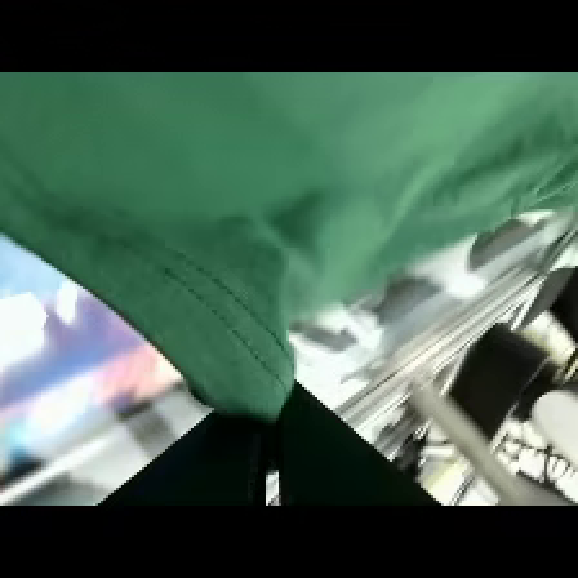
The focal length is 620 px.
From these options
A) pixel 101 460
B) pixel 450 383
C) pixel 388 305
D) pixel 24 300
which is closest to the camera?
pixel 24 300

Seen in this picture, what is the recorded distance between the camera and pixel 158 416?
34.7 cm

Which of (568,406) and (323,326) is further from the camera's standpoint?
(568,406)

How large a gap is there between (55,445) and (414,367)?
0.40m

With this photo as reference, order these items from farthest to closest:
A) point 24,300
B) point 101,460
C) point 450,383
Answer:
point 450,383 → point 101,460 → point 24,300

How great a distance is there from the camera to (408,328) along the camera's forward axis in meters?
0.55

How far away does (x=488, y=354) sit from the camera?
0.71 m

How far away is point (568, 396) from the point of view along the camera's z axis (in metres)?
0.67

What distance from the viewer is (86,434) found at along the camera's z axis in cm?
30.8

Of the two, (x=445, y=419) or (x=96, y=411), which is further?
(x=445, y=419)

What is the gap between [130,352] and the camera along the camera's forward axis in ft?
0.98

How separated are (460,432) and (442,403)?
36mm

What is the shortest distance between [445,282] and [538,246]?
0.27 meters

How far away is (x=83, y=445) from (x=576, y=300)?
1971 mm

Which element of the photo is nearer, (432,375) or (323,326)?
(323,326)

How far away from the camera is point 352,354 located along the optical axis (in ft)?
1.56

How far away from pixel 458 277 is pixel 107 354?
1.327 ft

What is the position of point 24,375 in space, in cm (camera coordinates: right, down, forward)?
(-10.1, 3.1, 25.4)

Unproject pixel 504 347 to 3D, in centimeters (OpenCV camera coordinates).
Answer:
(26.9, 5.5, 70.9)

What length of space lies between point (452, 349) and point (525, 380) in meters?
0.10

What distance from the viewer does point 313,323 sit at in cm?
42.0

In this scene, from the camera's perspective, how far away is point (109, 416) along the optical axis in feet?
1.03

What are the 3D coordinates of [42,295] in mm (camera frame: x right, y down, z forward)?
(-87, -1, 238)
